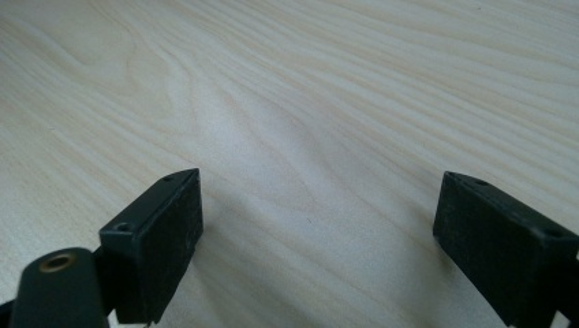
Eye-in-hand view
Input: Where along the depth axis is the surface at [232, 130], counting from the camera in mm?
Output: 122
Input: Give me the difference in range between the surface at [224, 126] and the surface at [503, 242], the first being farther. Report lengths in mm.
Output: 57
Input: So how far away from us is the surface at [365, 90] in this picture in mm?
Output: 133
Input: What is the Euclidean distance between the surface at [224, 126] and the surface at [108, 211] in mm?
Output: 53
Input: which is deeper the surface at [108, 211] or the surface at [245, 21]
Output: surface at [245, 21]
Input: What's the range from the camera to the surface at [492, 53] in mm?
Output: 145
